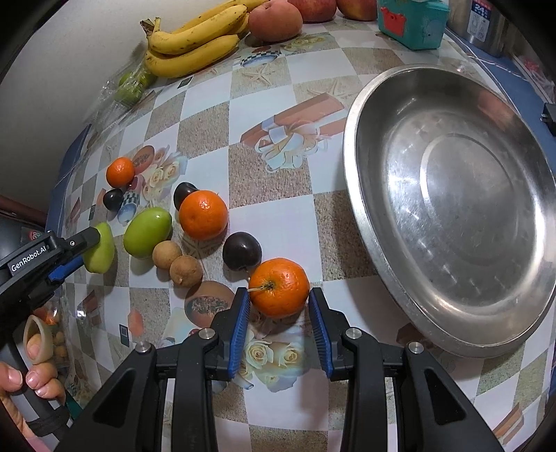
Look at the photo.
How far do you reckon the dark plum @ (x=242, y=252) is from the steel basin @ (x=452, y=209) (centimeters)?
Around 16 centimeters.
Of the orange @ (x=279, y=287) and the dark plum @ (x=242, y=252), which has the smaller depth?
That's the orange.
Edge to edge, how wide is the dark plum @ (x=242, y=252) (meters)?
I'd estimate 0.03 meters.
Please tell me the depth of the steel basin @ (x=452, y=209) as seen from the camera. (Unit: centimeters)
Looks like 12 centimeters.
